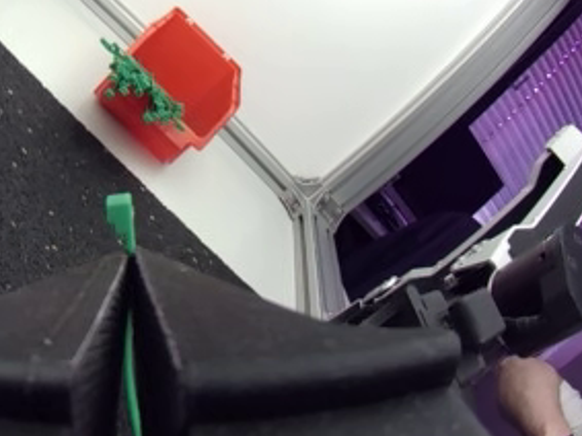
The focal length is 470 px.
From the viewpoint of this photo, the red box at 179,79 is 68.2 centimeters away.
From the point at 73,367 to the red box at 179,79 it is 69.9 centimeters.
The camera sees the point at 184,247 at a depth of 47.8 centimeters.
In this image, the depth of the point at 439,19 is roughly 78.3 centimeters.
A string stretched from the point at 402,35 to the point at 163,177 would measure 51.8 centimeters.
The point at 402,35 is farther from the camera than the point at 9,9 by 32.4 centimeters.
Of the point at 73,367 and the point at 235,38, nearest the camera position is the point at 73,367.
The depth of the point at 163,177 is 55.2 centimeters.
